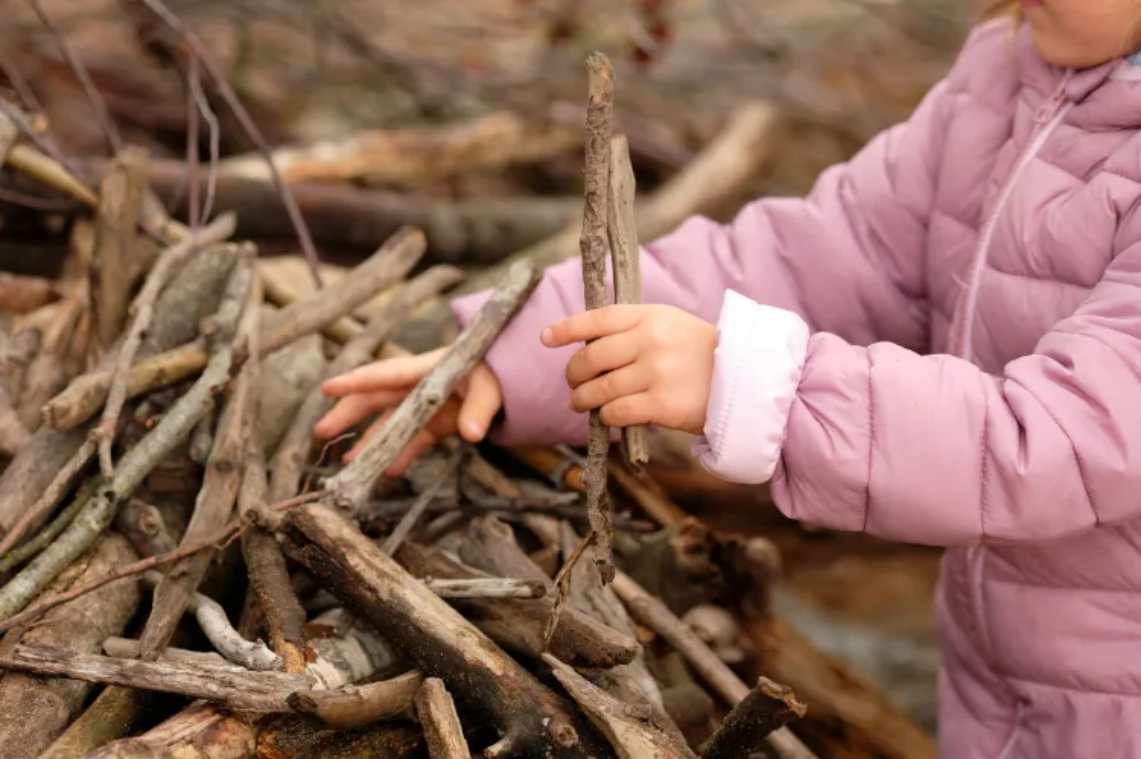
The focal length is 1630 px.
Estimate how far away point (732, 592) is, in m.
1.098
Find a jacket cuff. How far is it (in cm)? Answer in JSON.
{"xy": [750, 390], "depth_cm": 85.6}
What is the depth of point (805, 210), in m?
1.097
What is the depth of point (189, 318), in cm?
105.6
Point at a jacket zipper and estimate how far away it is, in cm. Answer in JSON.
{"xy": [1009, 186], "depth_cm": 97.5}
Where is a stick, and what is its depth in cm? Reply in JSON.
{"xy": [597, 291], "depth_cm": 84.7}
